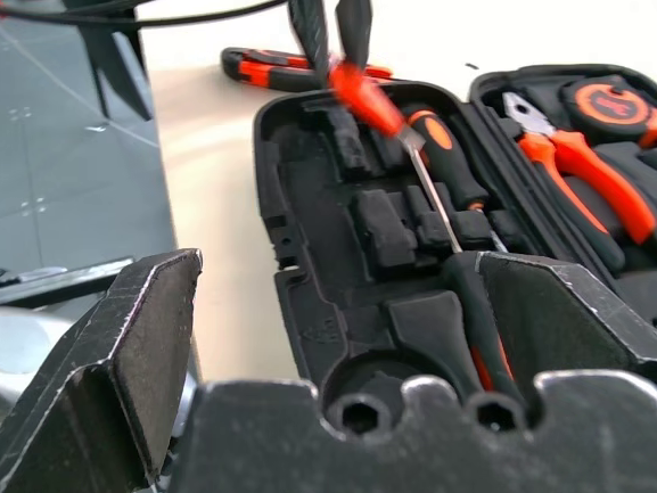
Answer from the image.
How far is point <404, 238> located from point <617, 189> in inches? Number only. 5.1
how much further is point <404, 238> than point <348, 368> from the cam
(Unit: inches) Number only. 1.6
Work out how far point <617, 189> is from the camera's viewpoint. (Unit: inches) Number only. 10.2
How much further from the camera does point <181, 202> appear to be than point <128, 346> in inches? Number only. 8.2
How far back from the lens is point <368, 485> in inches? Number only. 1.6
